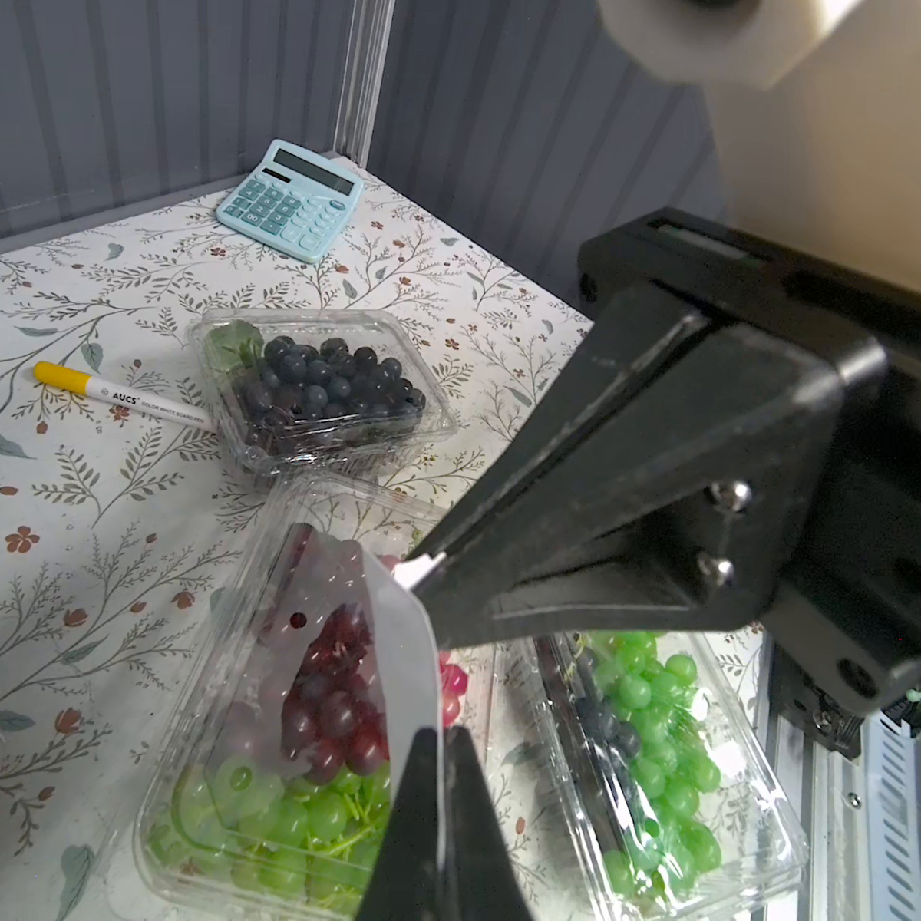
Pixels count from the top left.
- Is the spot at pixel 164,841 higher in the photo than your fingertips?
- No.
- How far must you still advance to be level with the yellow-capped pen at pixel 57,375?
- It's 29.6 centimetres.
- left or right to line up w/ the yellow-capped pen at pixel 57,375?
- Looks like left.
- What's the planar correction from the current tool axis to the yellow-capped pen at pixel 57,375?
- It's 27.5 centimetres to the left and 3.0 centimetres down in the gripper's frame.
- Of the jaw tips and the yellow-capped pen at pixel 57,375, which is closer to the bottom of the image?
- The jaw tips are closer to the bottom edge than the yellow-capped pen at pixel 57,375.
